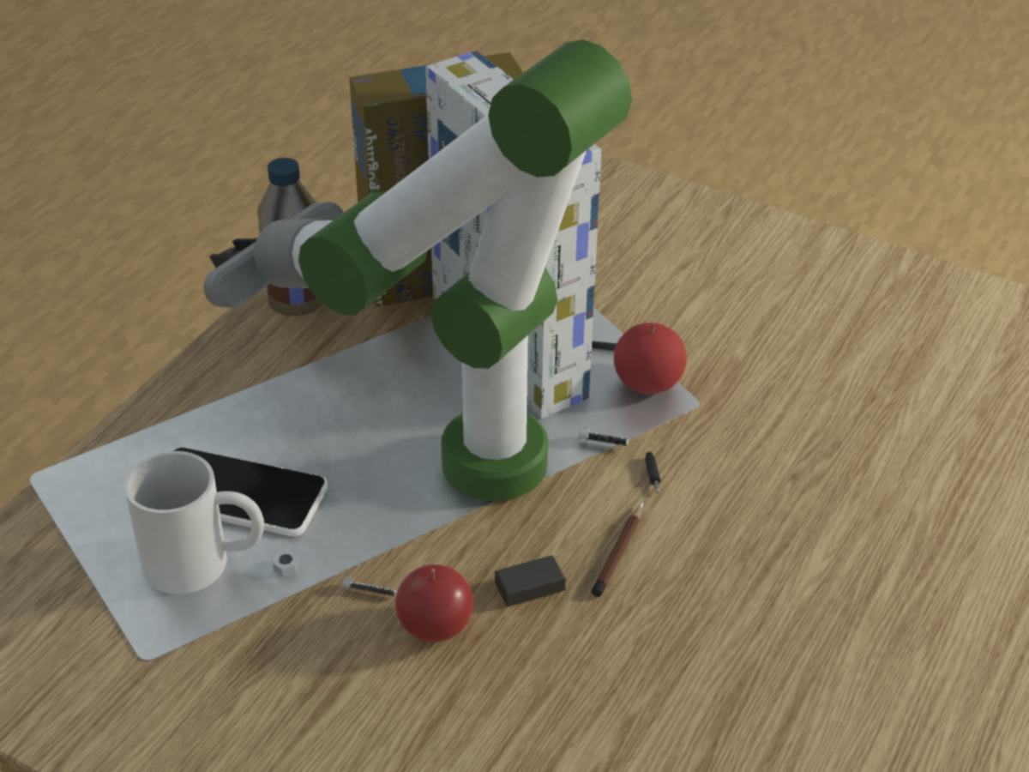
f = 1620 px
The camera sees the plug at (652, 470) at a depth of 4.7 ft.
In camera coordinates, the bolt at (599, 437) has a depth of 4.8 ft.
In this image, the depth of the pencil at (616, 553) is roughly 4.5 ft.
Comparing the spot at (550, 110) and the spot at (473, 110), the smaller distance from the camera belongs to the spot at (550, 110).
The range from the camera to the mug at (186, 532) is 4.2 ft.
From the camera, the spot at (854, 473) is more distant than the spot at (794, 708) by 0.7 ft.
The depth at the spot at (765, 610) is 4.4 ft.
